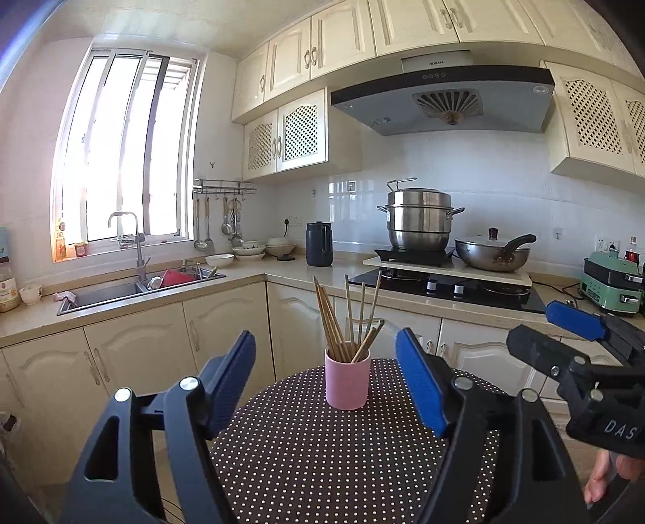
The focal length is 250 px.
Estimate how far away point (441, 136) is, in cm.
106.1
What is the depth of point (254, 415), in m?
0.388
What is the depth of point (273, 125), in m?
1.367
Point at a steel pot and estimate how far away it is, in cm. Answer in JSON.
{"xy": [491, 253], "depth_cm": 68.8}
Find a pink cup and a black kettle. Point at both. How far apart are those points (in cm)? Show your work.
Pink cup: at (346, 381), depth ≈ 39.2 cm
Black kettle: at (319, 231), depth ≈ 127.5 cm
Difference across the image ≈ 39.0 cm
Depth difference = 127.5 − 39.2 = 88.3 cm
Total distance = √(difference across the image² + depth difference²) = √(39.0² + 88.3²) = 96.5 cm
